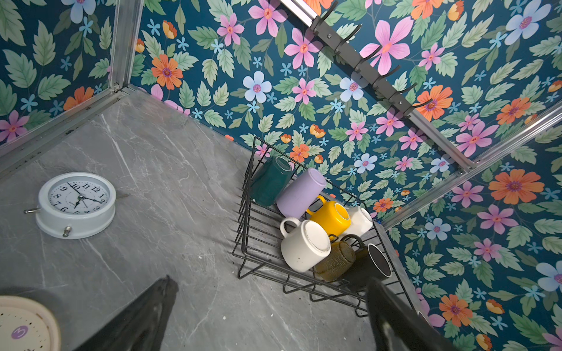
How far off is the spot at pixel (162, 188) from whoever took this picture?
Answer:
40.1 cm
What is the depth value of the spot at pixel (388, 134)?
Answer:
73.7 cm
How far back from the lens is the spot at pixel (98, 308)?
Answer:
23.9 cm
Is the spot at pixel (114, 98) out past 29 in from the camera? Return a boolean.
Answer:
false
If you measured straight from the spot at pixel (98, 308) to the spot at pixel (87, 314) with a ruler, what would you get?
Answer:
1.0 cm
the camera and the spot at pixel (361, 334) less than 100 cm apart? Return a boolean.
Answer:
true
